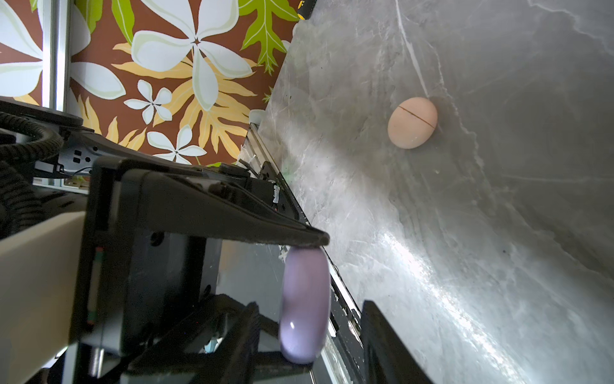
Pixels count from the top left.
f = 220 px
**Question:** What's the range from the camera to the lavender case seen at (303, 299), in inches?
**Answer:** 3.4 inches

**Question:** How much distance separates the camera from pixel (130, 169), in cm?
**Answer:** 9.2 centimetres

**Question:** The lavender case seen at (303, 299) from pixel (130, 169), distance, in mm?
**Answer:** 90 millimetres

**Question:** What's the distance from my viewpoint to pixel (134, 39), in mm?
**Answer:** 459 millimetres

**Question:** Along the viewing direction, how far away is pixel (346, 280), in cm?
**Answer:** 28.0 centimetres

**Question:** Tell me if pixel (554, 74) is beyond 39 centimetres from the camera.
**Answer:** No

